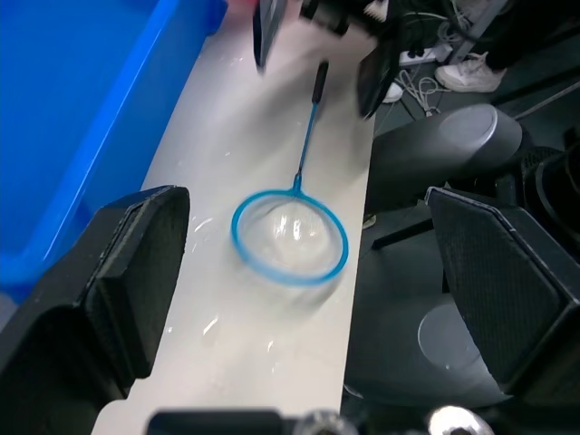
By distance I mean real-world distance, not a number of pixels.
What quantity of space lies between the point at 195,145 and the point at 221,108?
0.132 ft

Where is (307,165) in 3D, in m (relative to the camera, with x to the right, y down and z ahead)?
(0.015, -0.035, 0.261)

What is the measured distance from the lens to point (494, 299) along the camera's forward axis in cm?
6.9

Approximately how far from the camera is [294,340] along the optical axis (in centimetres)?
21.0

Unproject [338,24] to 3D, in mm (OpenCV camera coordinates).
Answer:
(35, -128, 238)

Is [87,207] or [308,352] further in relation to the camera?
[308,352]

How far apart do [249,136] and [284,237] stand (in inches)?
3.37

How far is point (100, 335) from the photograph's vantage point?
56mm

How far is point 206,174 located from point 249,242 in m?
0.060

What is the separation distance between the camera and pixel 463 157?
14.79 inches

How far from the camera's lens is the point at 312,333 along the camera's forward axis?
0.700ft

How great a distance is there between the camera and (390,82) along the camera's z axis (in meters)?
0.226

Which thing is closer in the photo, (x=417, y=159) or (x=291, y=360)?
(x=291, y=360)

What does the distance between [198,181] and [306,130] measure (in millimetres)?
94

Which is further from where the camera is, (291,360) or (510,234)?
(291,360)

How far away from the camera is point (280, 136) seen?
27.1cm

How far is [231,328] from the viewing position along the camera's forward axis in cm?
20.5
